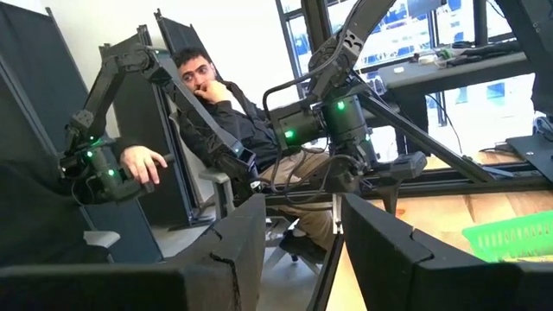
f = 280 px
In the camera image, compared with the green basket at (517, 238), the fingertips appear higher.
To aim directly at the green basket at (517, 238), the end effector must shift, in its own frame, down.
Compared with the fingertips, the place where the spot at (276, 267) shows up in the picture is lower.
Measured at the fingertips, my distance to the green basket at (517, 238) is 333 mm.
